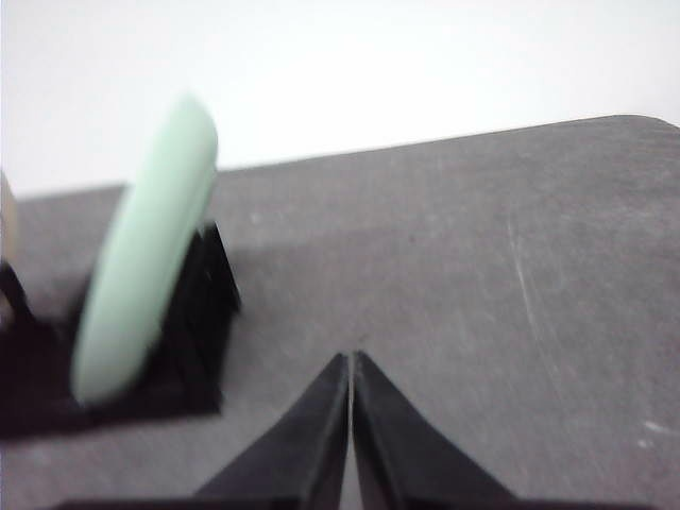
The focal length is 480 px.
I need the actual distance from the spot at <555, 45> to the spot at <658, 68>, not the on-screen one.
around 0.150 meters

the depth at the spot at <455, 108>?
around 0.688 meters

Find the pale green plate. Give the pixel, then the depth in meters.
<143, 267>, 0.245 meters

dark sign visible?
nope

